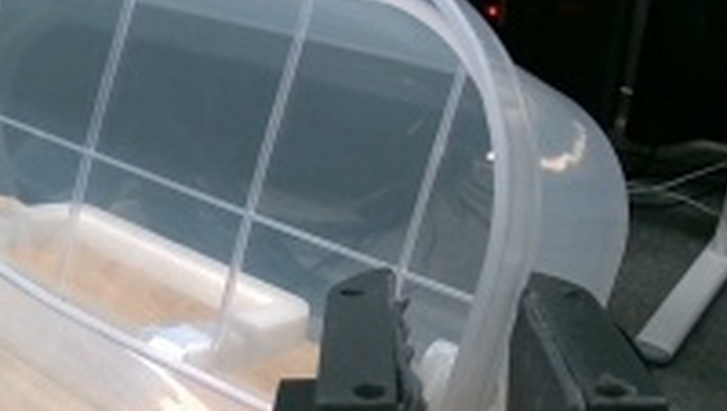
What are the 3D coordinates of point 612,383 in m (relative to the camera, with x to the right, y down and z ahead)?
(0.025, 0.018, 0.077)

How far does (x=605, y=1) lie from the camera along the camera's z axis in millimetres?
1571

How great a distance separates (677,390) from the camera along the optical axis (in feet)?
4.164

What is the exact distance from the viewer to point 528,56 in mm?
1849

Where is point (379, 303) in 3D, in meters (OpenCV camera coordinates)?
(0.002, 0.013, 0.104)

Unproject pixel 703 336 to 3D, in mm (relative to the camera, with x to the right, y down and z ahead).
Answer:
(611, 235, 1380)

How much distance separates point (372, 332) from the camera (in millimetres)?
92

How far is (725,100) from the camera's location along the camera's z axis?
1821 mm

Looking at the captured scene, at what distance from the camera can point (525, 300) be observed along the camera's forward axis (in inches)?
4.00

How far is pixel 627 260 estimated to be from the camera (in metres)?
1.575

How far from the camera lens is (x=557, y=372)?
0.081m

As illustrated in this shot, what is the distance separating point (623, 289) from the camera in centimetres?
149.6
